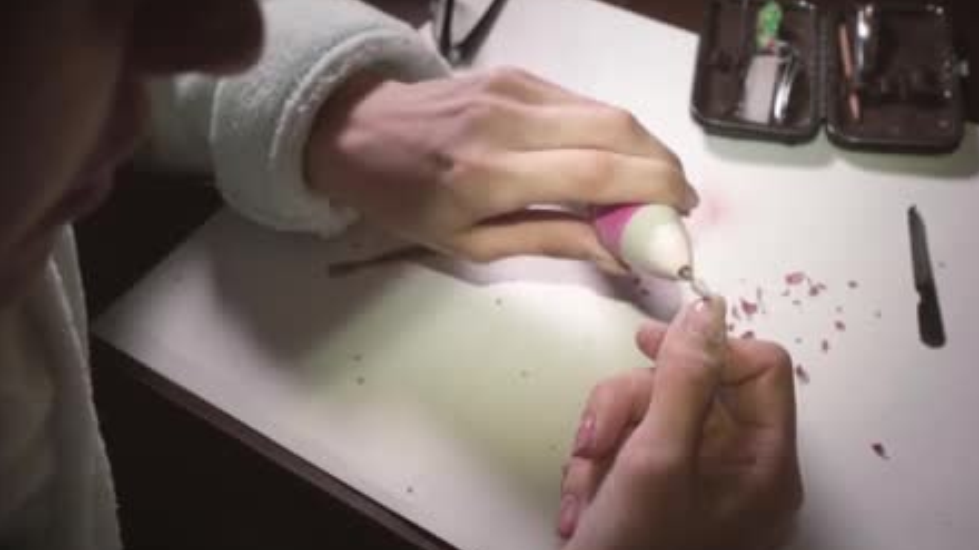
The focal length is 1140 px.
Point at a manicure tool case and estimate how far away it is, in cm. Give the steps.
Position in the image: (831, 74)
Edge pixels: (697, 61), (960, 87)
Span in pixels = sqrt((960 - 697)^2 + (87 - 61)^2) = 264 px
True span ≈ 13.5 cm
Depth = focal length * true span / span in pixels = 1140 * 13.5 / 264 = 58.3 cm
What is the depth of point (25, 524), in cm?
45.0
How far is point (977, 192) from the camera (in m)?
0.555
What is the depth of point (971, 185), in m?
0.558
